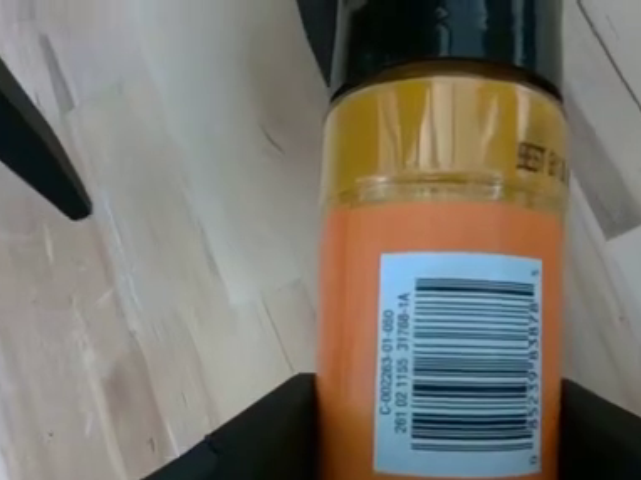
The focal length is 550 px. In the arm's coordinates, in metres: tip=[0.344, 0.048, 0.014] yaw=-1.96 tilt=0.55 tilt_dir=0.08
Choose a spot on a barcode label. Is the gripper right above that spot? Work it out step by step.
Barcode label: pixel (457, 365)
Going straight down, the gripper lands at: (435, 398)
Offset right in the picture ~ 0.008 m
Offset up in the picture ~ 0.007 m
Picture right, in the arm's axes = (cos(yaw), sin(yaw)) = (cos(-1.96), sin(-1.96)) = (-0.379, -0.925)
Picture up, in the arm's axes = (-sin(yaw), cos(yaw)) = (0.925, -0.379)
Move = offset right * picture right + offset up * picture up = 0.008 * (-0.379, -0.925) + 0.007 * (0.925, -0.379) = (0.003, -0.010) m
Target = tip + move = (0.344, 0.048) + (0.003, -0.010) = (0.347, 0.038) m
Length of the move = sqrt(0.003**2 + (-0.010)**2) = 0.010 m
Lined up (within 0.02 m)? 0.010 < 0.02, so yes
